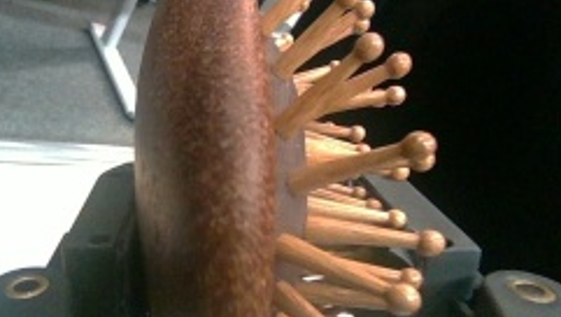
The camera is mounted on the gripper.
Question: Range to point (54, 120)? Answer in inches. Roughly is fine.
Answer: 52 in

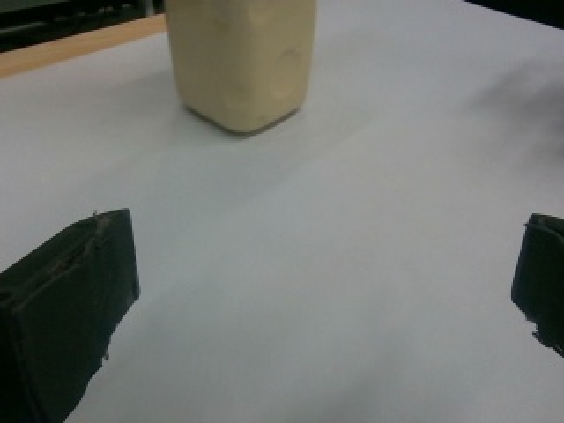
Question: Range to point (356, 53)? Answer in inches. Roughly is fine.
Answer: 16 in

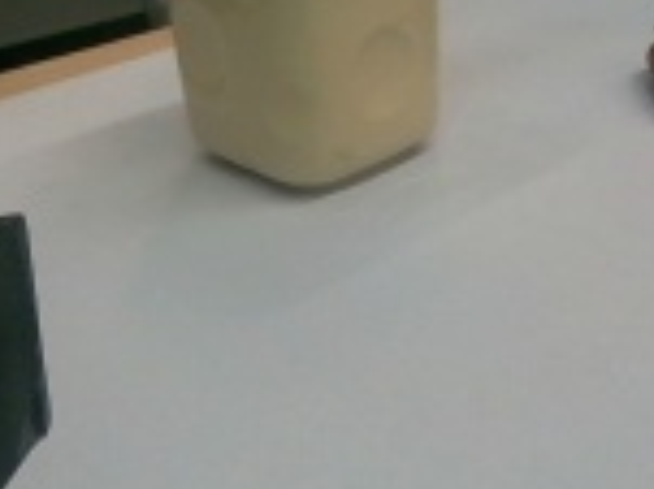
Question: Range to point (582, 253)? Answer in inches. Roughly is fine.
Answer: 12 in

